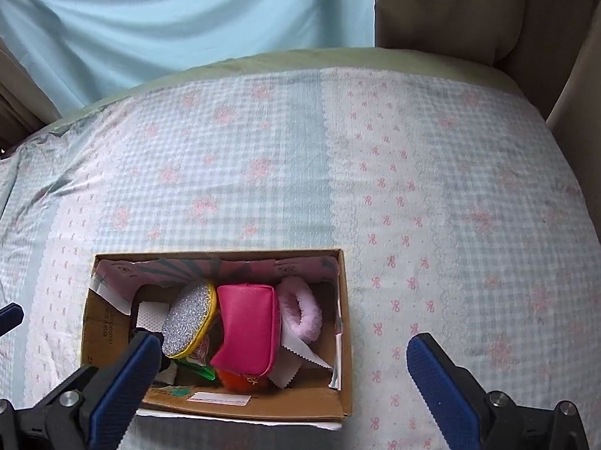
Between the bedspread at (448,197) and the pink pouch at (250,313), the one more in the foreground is the pink pouch.
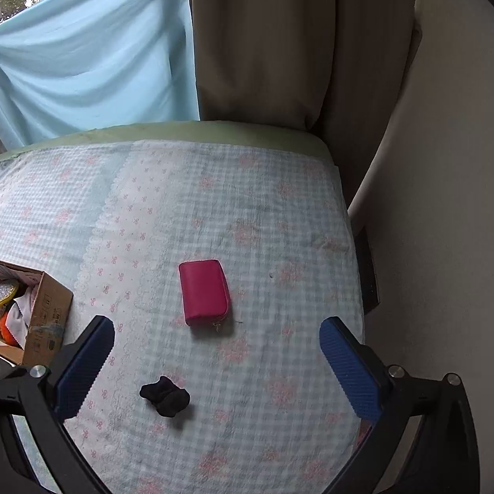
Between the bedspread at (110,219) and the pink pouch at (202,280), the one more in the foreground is the pink pouch.
